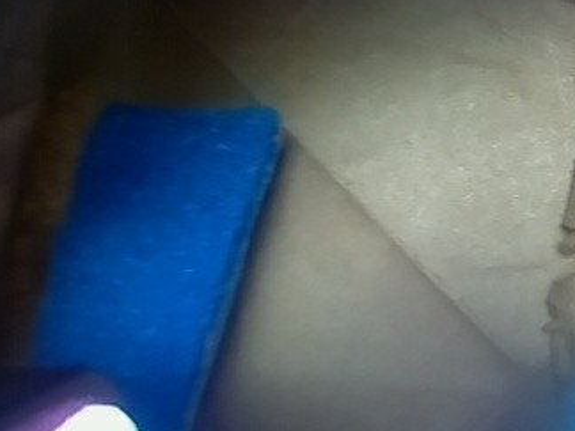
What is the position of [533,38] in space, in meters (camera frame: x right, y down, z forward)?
(0.042, -0.030, 0.095)

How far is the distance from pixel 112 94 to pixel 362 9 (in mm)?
51

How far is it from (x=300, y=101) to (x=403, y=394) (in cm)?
5.4

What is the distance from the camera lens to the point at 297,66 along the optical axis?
10.7 cm

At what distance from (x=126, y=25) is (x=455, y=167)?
70 mm

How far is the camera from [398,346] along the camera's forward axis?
98mm

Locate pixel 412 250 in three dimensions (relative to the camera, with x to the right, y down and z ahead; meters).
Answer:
(0.021, 0.006, 0.099)

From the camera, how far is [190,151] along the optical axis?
9.7 centimetres

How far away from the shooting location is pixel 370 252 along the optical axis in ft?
0.331

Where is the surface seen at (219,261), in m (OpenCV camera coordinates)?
(-0.011, 0.007, 0.093)

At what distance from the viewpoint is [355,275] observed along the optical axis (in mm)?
101

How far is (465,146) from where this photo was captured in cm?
9.8

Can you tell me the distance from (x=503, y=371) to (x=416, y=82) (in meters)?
0.051

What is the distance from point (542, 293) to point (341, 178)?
3.9 centimetres

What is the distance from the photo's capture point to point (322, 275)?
103 mm

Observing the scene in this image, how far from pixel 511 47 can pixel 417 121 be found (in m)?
0.020

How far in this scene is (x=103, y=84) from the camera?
0.383 feet

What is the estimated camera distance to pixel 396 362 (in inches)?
3.86
